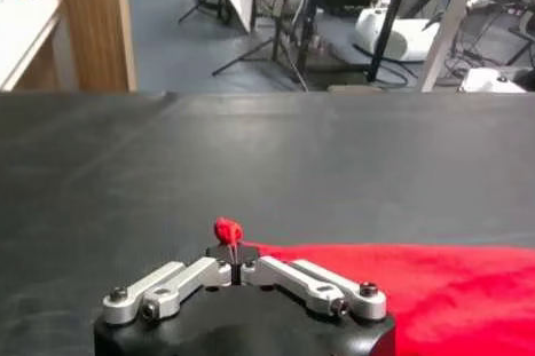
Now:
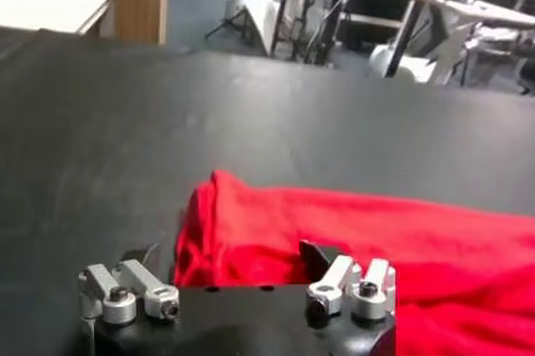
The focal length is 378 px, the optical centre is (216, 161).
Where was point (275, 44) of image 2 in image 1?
[254, 20]
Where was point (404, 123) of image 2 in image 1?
[494, 182]
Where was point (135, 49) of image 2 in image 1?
[86, 108]
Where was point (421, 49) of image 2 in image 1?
[410, 9]
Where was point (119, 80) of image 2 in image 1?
[62, 182]
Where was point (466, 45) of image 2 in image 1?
[467, 4]
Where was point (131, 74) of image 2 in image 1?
[80, 164]
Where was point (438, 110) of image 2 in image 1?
[524, 145]
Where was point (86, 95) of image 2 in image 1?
[5, 232]
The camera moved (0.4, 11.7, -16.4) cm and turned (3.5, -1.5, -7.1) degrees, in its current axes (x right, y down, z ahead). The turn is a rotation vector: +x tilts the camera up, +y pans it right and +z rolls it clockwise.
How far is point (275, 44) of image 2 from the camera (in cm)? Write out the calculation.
In image 1: (254, 20)
Lens distortion: small
Corrected for the turn = (254, 20) rotated by (-3.5, 1.5, 7.1) degrees = (279, 51)
Shift in y = 51 - 44 = 7 px, too small to triangulate
Depth by eye ~ 318.3 cm
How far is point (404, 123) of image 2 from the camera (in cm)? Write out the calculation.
In image 1: (494, 182)
Lens distortion: small
Corrected for the turn = (494, 182) rotated by (-3.5, 1.5, 7.1) degrees = (506, 242)
Shift in y = 242 - 123 = 119 px
Pixels from centre = 242 - 161 = 81 px
Depth = (focal length * move down - pixels from centre * move ahead) / shift = (378 * 11.7 - 81 * (-16.4)) / 119 = (4422.6 - (-1328.4)) / 119 = 5751 / 119 = 48.3 cm
